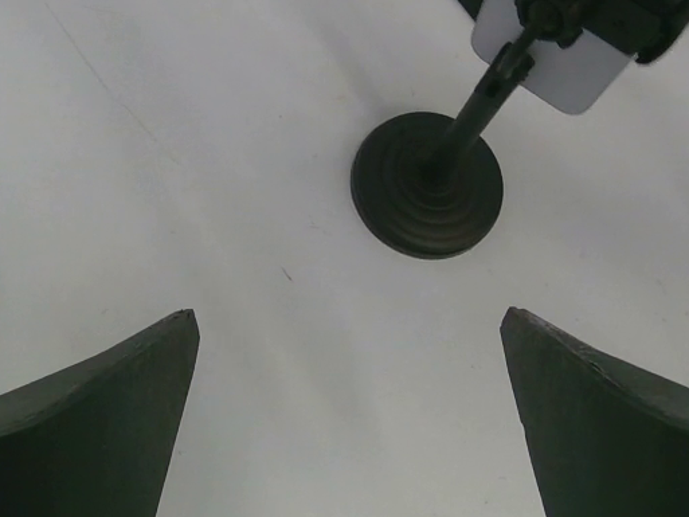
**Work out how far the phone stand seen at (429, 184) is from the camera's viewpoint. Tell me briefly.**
Close to 37.1 cm.

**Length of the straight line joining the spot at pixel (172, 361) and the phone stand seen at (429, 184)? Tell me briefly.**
Around 27.4 cm.

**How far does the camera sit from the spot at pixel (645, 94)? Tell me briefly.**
44.3 cm from the camera.

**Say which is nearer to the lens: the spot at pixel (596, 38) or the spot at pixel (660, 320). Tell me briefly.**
Closer: the spot at pixel (596, 38)

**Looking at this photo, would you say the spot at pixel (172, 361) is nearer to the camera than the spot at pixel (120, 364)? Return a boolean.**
False

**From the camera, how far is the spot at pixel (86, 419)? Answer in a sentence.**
It's roughly 8.9 cm from the lens.

